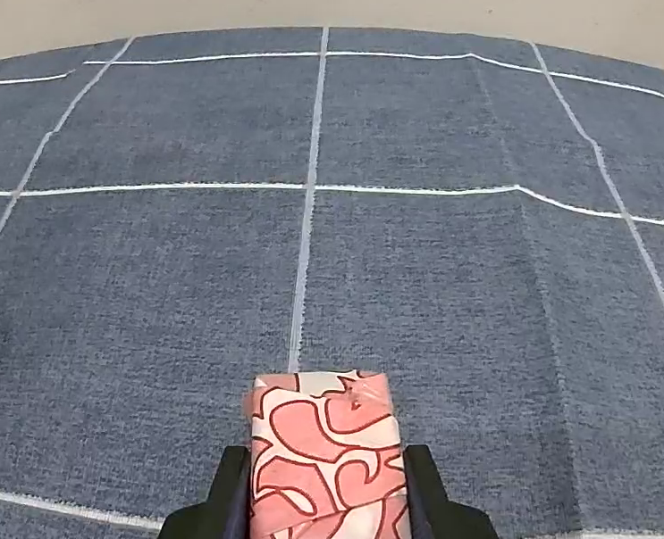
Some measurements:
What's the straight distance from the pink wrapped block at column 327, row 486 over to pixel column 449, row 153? 157 mm
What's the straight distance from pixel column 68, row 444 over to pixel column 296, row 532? 73 mm
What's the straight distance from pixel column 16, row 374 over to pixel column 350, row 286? 105 mm
